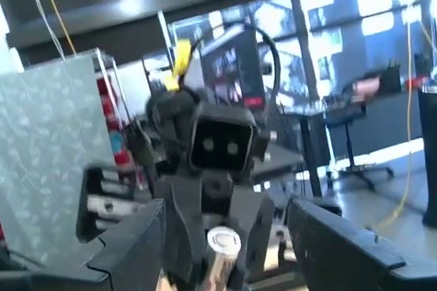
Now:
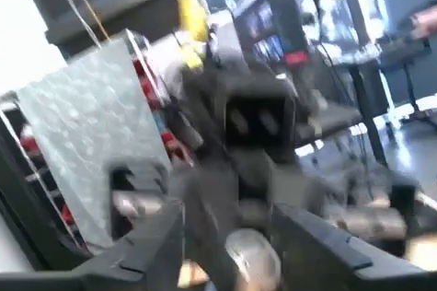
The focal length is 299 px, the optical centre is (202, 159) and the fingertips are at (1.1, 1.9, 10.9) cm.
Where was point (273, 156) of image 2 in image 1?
[234, 178]
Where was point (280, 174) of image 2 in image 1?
[239, 195]
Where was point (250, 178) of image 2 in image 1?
[213, 195]
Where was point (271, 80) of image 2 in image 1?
[237, 110]
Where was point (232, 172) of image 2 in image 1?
[197, 188]
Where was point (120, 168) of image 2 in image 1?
[96, 169]
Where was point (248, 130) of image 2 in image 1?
[213, 150]
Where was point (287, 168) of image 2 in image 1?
[245, 191]
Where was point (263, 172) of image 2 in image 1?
[225, 191]
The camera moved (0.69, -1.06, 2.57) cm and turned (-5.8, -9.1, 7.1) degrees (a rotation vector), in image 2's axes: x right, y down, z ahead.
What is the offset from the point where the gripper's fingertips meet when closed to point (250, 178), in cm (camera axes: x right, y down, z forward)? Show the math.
Same point in image 1: (213, 195)
Lens distortion: small
Corrected for the turn = (213, 195) rotated by (5.8, 9.1, -7.1) degrees = (263, 160)
Disparity in y = 160 - 178 = -18 px
Pixels from centre = 160 - 159 = 1 px
Depth = (focal length × move down - pixels from centre × move ahead) / disparity = (299 × (-1.06) - 1 × 2.57) / (-18) = (-316.94 - 2.57) / (-18) = -319.51 / (-18) = 17.8 cm
Right of the camera = (x - centre x) × depth / focal length = (250 - 202) × 17.8 / 299 = 2.9 cm
Down from the camera = (y - centre y) × depth / focal length = (178 - 159) × 17.8 / 299 = 1.1 cm
From the fingertips = (right, down, depth) - fingertips = (2.9, 1.1, 17.8) - (1.1, 1.9, 10.9) = (1.8, -0.8, 6.9) cm
If I closed now, would that point be between the fingertips? no
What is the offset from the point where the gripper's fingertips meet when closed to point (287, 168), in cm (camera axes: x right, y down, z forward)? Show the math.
Same point in image 1: (245, 191)
Lens distortion: too large to triangulate
Depth by eye ≈ 17.2 cm
Right of the camera = (x - centre x) × depth / focal length = (287 - 202) × 17.2 / 299 = 4.9 cm
Down from the camera = (y - centre y) × depth / focal length = (168 - 159) × 17.2 / 299 = 0.5 cm
From the fingertips = (right, down, depth) - fingertips = (4.9, 0.5, 17.2) - (1.1, 1.9, 10.9) = (3.8, -1.4, 6.3) cm
If I closed now, would that point be between the fingertips? no
